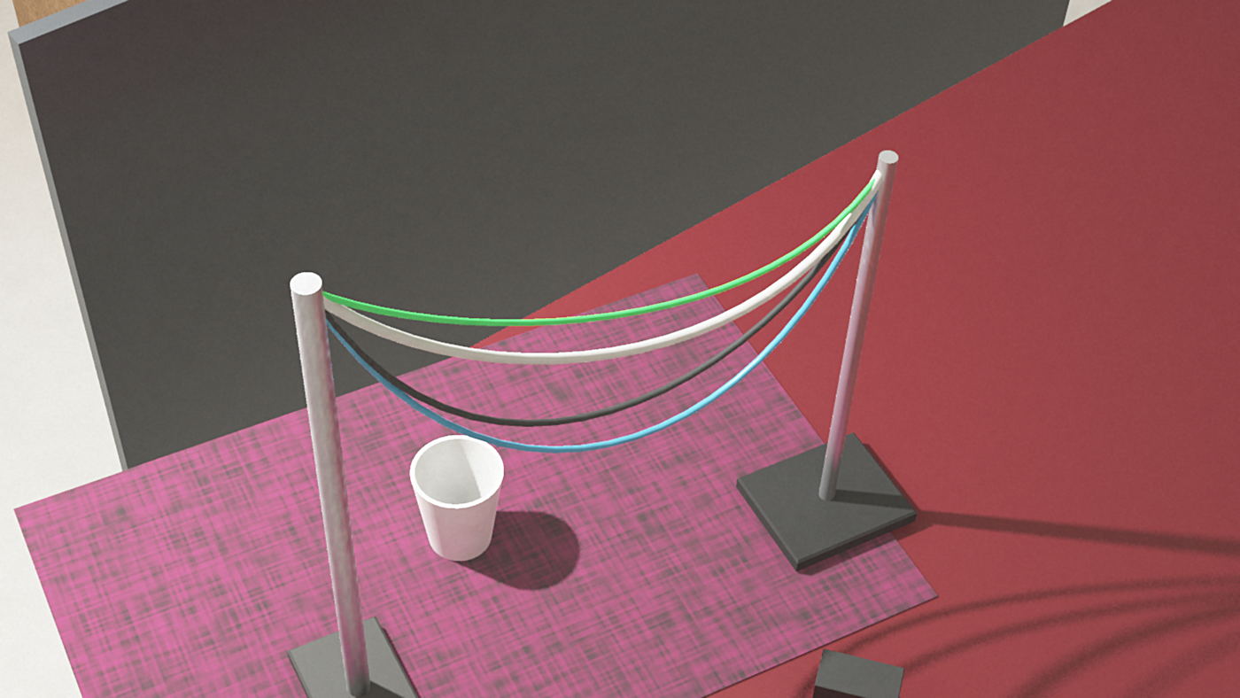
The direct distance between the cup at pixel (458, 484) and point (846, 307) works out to 0.43 m.
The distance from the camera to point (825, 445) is 1.60 m.
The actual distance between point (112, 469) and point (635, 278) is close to 1.02 m.
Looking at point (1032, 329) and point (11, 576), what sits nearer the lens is point (1032, 329).
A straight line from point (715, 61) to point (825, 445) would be 0.73 m long.
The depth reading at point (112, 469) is 2.47 m.
